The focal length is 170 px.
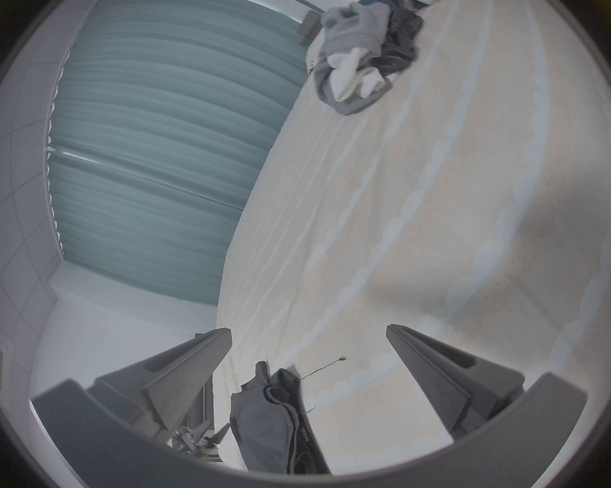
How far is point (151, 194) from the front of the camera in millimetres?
1228

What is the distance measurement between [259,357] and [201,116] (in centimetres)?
158.5

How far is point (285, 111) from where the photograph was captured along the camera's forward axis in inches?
46.15

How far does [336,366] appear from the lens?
0.152 metres

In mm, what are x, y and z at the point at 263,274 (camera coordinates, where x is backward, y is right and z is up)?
(-417, -105, -76)

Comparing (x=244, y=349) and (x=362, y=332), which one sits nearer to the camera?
(x=362, y=332)

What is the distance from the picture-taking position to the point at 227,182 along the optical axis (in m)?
1.401

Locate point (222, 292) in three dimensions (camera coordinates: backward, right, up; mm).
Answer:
(-1013, -527, -311)

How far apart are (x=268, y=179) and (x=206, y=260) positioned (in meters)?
1.515

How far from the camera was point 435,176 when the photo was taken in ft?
0.388

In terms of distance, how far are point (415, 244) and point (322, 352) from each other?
14.8cm

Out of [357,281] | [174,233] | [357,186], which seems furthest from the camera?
[174,233]

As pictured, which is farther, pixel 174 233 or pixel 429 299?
pixel 174 233

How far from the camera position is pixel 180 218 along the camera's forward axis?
1.455m

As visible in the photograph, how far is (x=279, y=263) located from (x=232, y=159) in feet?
4.372

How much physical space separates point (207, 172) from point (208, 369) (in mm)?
1619

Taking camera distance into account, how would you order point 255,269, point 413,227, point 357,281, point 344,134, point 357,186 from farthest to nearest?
1. point 255,269
2. point 344,134
3. point 357,186
4. point 357,281
5. point 413,227

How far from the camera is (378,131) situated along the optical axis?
7.54 inches

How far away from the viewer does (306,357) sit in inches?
7.64

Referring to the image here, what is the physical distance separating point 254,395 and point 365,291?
20.8cm

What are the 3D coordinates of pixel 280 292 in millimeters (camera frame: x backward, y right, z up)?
(-306, -46, -88)

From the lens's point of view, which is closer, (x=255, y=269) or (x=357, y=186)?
(x=357, y=186)

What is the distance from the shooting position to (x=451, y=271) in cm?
9.5
